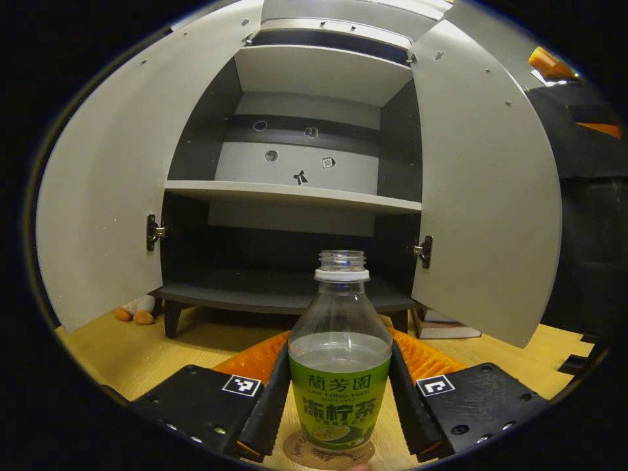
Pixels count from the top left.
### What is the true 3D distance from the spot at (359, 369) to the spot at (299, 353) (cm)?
Best guess: 3.2 cm.

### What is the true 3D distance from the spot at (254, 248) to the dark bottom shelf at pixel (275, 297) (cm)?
Best guess: 25.0 cm.

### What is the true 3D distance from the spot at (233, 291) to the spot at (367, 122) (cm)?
Best guess: 65.7 cm.

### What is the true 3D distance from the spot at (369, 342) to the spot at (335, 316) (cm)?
Best guess: 2.3 cm.

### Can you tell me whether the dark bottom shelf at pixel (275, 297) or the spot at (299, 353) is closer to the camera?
The spot at (299, 353), it seems.

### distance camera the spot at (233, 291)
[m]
That's 0.351 m.

